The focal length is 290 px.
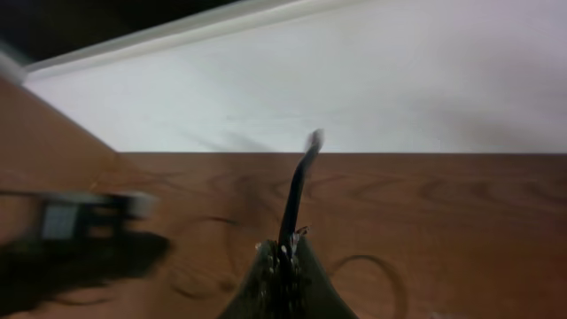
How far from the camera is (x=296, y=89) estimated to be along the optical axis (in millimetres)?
549

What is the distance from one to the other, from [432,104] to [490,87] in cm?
8.3

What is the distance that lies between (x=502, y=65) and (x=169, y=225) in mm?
784

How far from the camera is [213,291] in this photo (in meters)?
0.618

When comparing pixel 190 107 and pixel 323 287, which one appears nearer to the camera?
pixel 323 287

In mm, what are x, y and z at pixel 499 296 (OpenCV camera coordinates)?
(330, 209, 430)

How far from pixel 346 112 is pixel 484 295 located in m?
0.375

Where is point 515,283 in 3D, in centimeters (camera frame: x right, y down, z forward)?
(35.5, 18.9, 43.1)

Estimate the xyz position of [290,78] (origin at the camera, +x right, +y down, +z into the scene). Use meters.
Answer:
(0.017, -0.147, 0.529)

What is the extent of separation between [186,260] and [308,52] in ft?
1.793

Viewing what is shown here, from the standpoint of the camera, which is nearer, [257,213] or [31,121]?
[257,213]

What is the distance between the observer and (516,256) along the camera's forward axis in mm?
448

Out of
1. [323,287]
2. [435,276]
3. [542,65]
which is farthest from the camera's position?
[435,276]

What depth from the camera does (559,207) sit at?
46.2 cm

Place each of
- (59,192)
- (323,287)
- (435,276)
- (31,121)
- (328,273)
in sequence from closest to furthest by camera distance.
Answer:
(323,287) → (435,276) → (328,273) → (31,121) → (59,192)

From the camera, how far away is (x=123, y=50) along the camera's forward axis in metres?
0.592

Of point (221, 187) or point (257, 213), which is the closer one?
point (257, 213)

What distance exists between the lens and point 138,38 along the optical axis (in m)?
0.580

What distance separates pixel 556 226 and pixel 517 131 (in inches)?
6.32

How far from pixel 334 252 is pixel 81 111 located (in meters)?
0.848

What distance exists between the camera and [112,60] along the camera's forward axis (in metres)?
0.628

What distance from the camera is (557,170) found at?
491mm

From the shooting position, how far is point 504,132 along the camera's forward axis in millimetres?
498
